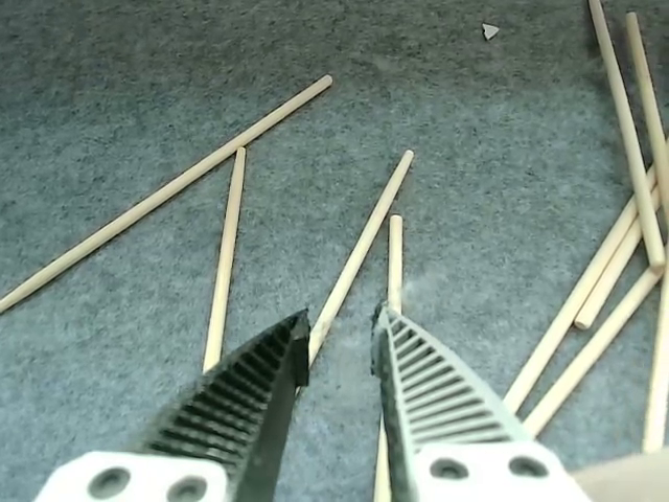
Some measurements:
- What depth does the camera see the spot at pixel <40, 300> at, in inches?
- 7.2 in.
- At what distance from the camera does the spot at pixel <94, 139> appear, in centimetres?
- 21.8 cm.
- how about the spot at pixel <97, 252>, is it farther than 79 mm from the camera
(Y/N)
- Y.
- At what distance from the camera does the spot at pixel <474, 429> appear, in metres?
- 0.092 m.
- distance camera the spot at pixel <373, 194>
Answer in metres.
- 0.217 m.
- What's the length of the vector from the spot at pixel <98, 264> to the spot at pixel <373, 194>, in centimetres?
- 12.0 cm.
